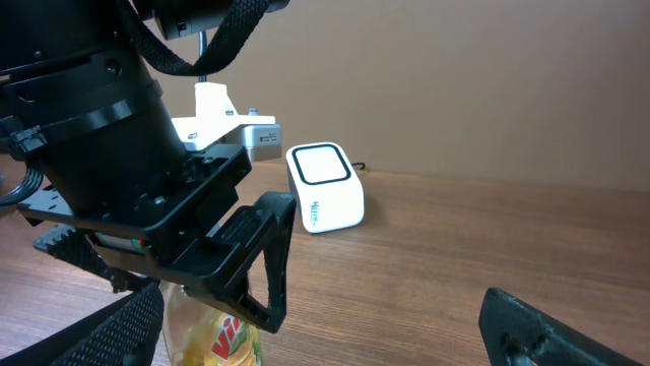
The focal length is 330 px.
Q1. How far is the bottle @ 210,339 beyond where the jaws currently end, along the gripper axis (millimetres)?
A1. 61 mm from the fingertips.

Q2. What two moves in the plane normal to the approach direction would put the TCP in line with the bottle @ 210,339 (millimetres)?
A2. Needs 64 mm to the left and 88 mm down to point at the bottle @ 210,339.

